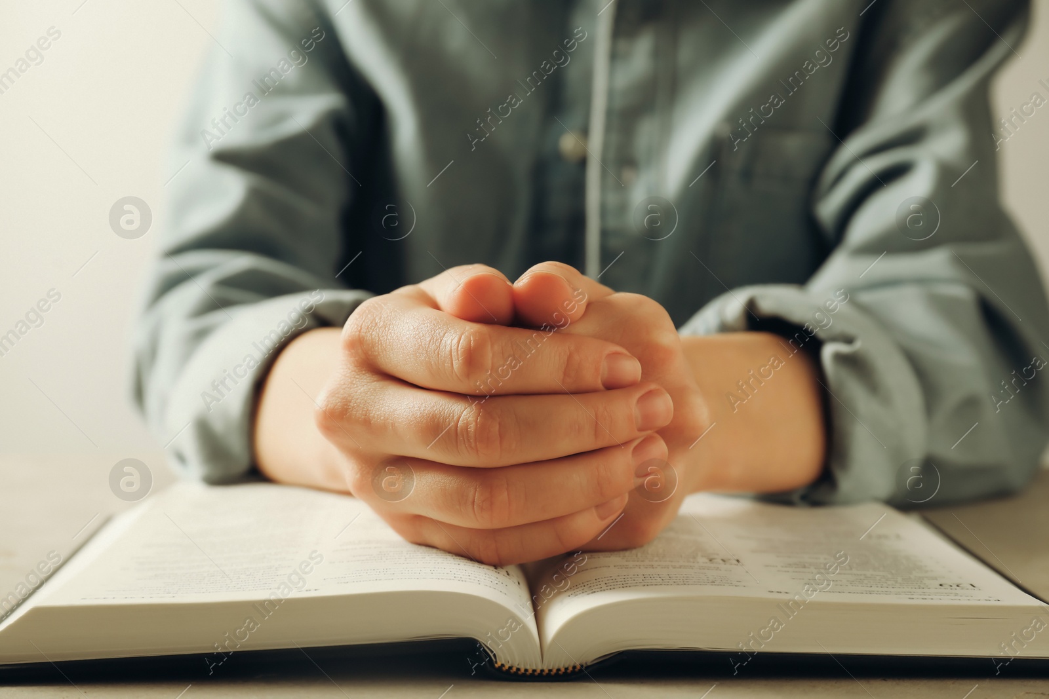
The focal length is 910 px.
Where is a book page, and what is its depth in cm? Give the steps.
Position in the image: (775, 561)
Edges: (536, 573), (1031, 599)
Span in pixels = sqrt((1031 - 536)^2 + (599 - 573)^2) = 496 px
True span ≈ 14.1 cm
Depth = focal length * true span / span in pixels = 910 * 14.1 / 496 = 25.9 cm
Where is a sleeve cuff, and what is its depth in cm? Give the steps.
Position in the image: (848, 382)
Edges: (768, 286), (905, 477)
Span in pixels = sqrt((905 - 768)^2 + (477 - 286)^2) = 235 px
True span ≈ 8.4 cm
Depth = focal length * true span / span in pixels = 910 * 8.4 / 235 = 32.5 cm
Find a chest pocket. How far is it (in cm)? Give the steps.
Position in the image: (768, 206)
Edges: (749, 282), (785, 129)
Span in pixels = sqrt((785 - 749)^2 + (282 - 129)^2) = 157 px
True span ≈ 7.5 cm
Depth = focal length * true span / span in pixels = 910 * 7.5 / 157 = 43.5 cm
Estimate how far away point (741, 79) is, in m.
0.413
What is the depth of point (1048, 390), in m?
0.380
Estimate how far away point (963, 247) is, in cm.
37.7
